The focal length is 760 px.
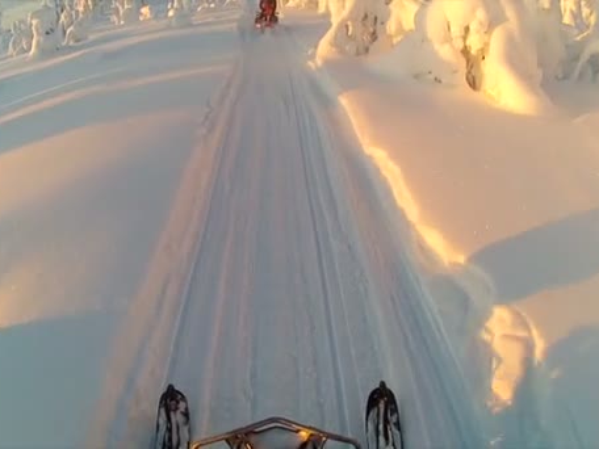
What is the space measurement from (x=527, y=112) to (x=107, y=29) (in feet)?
54.5

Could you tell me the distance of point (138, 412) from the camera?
4.51m

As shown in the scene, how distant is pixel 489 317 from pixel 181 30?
1697 centimetres

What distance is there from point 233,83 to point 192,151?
439 centimetres

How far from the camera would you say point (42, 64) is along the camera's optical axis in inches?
702

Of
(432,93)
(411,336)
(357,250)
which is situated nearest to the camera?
(411,336)

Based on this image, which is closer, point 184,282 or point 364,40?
point 184,282

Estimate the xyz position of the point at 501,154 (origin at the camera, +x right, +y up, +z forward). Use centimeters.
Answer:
(234, 82, 891)

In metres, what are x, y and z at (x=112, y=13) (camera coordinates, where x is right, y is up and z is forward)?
(-7.26, 8.18, 29.25)

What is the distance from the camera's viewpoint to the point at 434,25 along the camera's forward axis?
13.3m

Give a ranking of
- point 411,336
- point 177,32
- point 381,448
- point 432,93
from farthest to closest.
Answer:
point 177,32 > point 432,93 > point 411,336 > point 381,448

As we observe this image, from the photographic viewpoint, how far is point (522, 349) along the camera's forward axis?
4.94m

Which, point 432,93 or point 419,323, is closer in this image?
point 419,323

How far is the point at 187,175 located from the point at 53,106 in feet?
16.2

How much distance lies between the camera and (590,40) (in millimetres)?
12941

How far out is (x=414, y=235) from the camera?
683 centimetres

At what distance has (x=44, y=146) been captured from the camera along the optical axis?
9.80m

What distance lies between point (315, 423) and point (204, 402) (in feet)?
2.27

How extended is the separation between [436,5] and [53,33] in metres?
11.5

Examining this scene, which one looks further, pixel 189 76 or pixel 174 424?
pixel 189 76

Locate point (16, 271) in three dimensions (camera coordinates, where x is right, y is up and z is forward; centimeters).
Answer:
(-236, -39, 625)

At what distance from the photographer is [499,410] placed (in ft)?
14.7

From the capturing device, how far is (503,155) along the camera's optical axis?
29.1 ft
